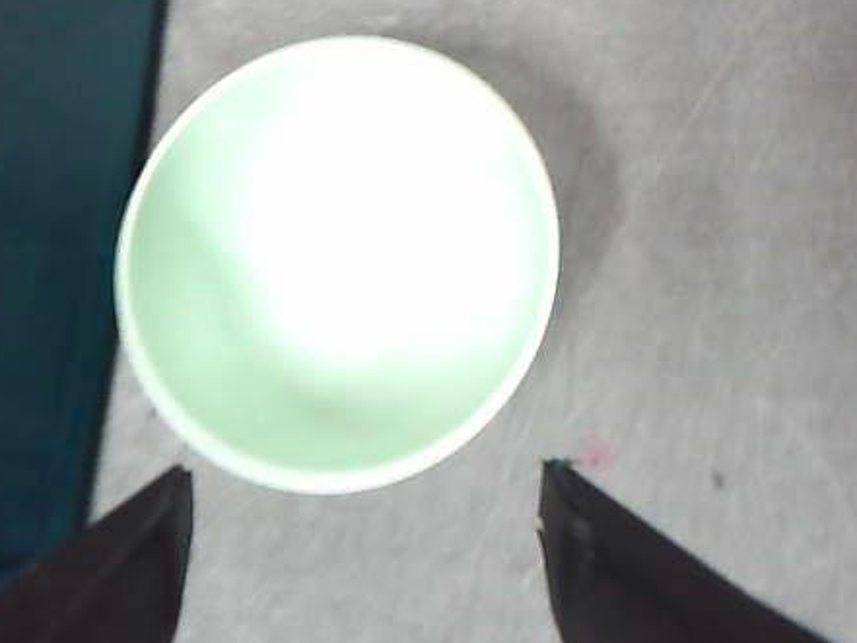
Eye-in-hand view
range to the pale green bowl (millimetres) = 322
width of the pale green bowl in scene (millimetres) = 138
